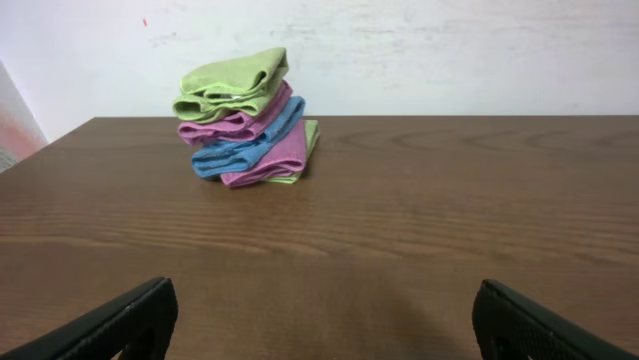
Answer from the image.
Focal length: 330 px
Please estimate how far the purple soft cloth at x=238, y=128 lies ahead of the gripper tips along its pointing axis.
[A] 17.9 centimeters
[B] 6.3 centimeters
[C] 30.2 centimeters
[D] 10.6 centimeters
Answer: C
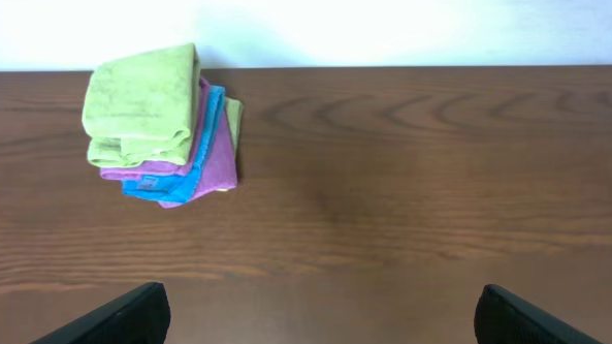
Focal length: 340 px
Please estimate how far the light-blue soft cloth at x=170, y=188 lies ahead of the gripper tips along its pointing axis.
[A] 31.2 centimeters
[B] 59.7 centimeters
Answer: A
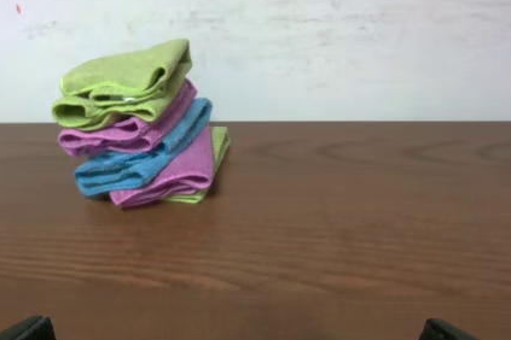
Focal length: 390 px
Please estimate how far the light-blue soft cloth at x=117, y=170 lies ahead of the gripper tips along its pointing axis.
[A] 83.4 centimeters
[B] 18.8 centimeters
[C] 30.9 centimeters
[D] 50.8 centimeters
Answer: C
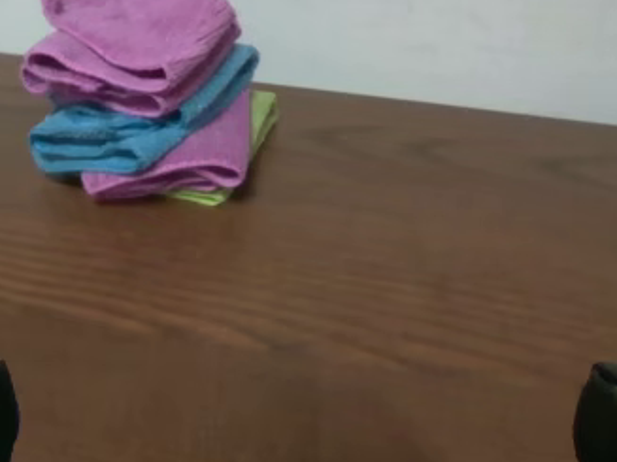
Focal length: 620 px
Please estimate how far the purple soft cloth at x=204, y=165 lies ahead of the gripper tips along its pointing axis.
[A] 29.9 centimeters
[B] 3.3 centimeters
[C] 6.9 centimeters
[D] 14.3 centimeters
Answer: A
